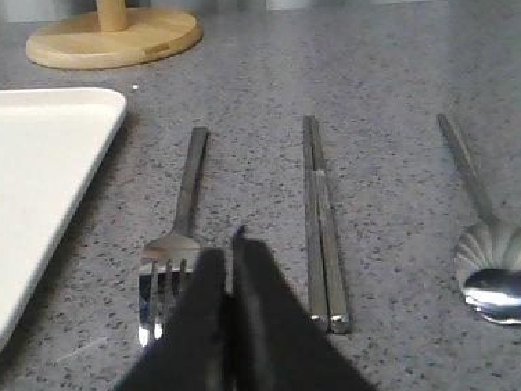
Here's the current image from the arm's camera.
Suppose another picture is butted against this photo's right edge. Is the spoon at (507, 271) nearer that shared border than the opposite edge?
yes
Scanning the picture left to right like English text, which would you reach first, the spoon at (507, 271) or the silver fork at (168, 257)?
the silver fork
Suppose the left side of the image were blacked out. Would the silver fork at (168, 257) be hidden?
yes
